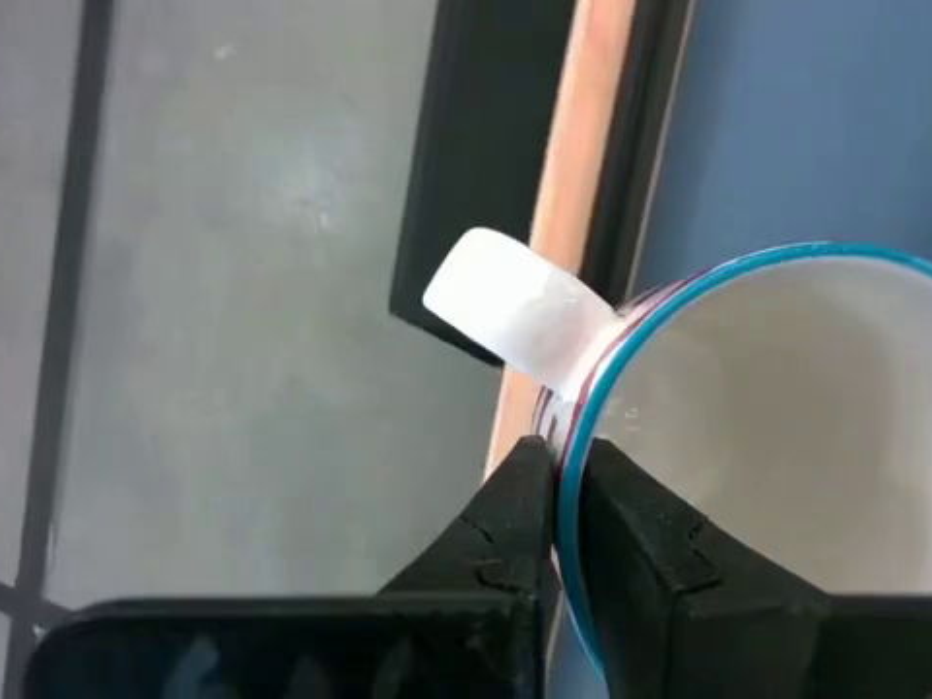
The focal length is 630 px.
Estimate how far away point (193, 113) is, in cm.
73.4
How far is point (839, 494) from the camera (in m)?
0.132
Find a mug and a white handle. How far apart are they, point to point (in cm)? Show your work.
Mug: at (814, 381), depth ≈ 12.9 cm
White handle: at (503, 294), depth ≈ 10.3 cm
Gap in the image plane ≈ 6.6 cm
Depth gap = 12.9 − 10.3 = 2.6 cm
Distance = √(gap in the image plane² + depth gap²) = √(6.6² + 2.6²) = 7.1 cm
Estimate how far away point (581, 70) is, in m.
0.237
